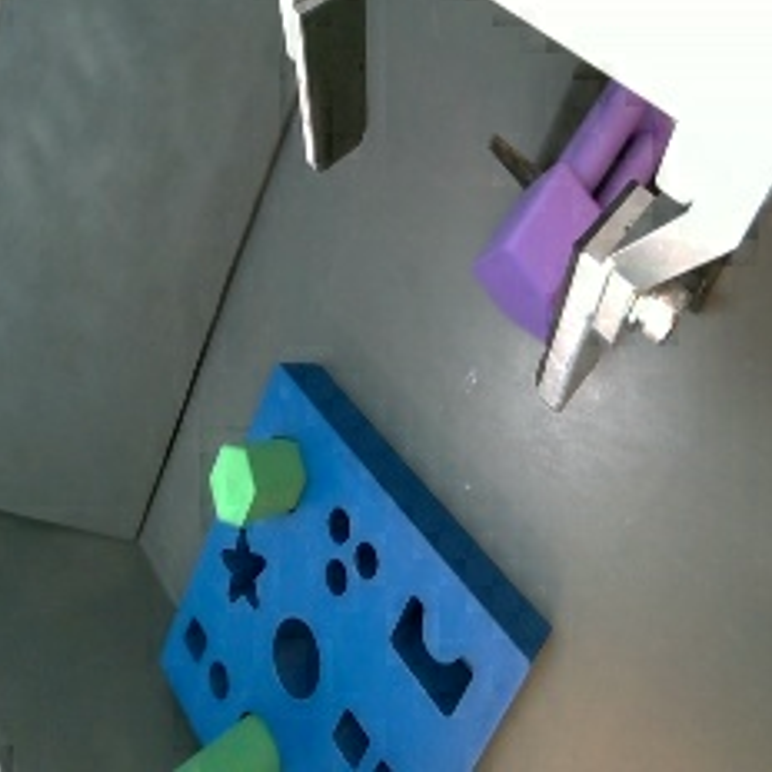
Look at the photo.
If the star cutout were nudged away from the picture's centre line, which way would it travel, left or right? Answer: Left
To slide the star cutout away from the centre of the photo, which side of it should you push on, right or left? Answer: Right
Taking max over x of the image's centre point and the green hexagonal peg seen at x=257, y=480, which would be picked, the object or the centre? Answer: The centre
